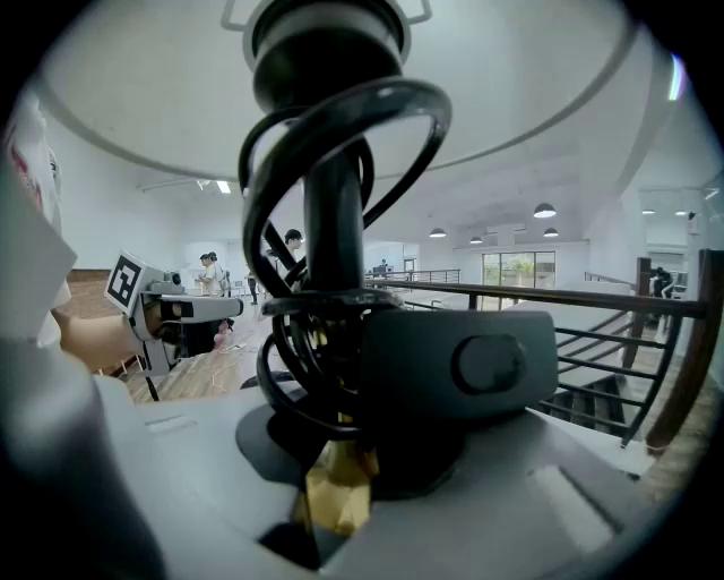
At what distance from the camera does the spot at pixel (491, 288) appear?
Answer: 1.00 m.
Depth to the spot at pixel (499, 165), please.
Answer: 2.75 m.
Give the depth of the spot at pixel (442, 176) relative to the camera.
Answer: 3.69 m.
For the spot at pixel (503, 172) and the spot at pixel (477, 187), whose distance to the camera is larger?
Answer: The spot at pixel (477, 187).
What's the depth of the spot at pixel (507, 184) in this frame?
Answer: 3.23 m.
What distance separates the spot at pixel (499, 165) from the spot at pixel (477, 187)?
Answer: 1.06 m.
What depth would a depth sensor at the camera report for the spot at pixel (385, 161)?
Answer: 3.29 m.
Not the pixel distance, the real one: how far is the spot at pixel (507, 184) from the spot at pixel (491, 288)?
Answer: 4.54 m.
